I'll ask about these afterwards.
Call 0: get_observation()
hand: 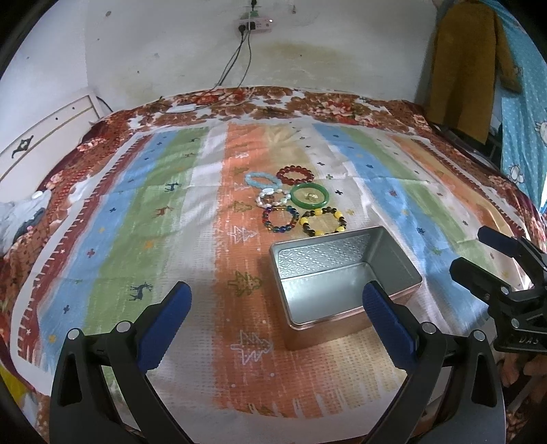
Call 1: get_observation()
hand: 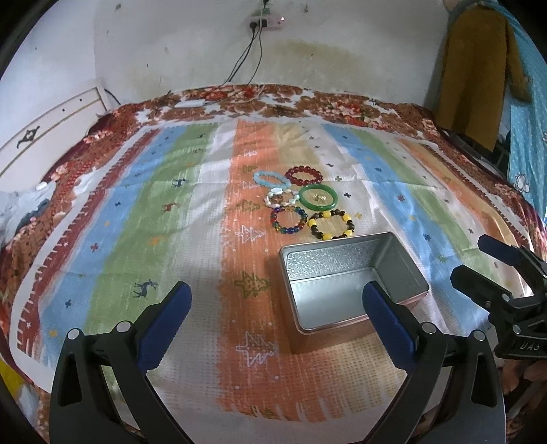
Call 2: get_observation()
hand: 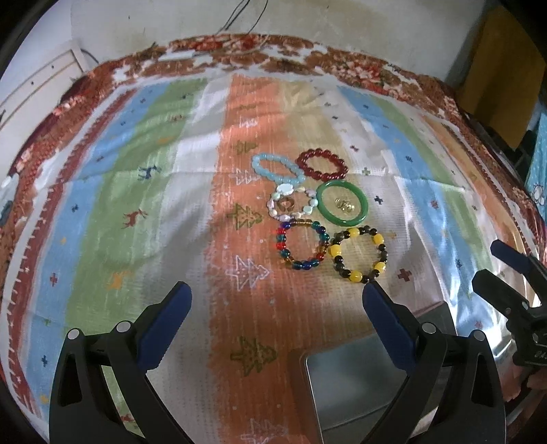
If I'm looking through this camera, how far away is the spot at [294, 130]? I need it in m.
0.348
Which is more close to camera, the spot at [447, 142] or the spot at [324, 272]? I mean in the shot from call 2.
spot at [324, 272]
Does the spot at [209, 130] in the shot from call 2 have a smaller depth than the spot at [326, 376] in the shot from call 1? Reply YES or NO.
NO.
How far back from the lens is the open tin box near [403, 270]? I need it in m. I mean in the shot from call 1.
0.201
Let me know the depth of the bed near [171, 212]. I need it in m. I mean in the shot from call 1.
0.323
